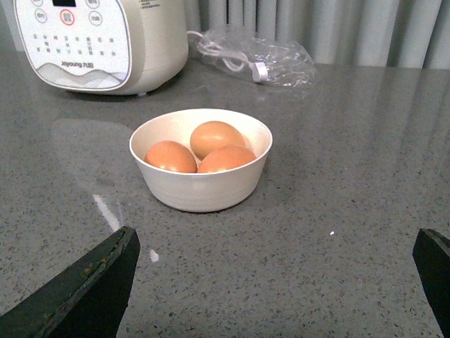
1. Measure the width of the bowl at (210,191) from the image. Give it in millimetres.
98 millimetres
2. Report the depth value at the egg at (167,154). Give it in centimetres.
27 centimetres
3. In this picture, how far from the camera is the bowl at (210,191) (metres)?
0.25 metres
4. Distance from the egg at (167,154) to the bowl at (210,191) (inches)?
2 inches
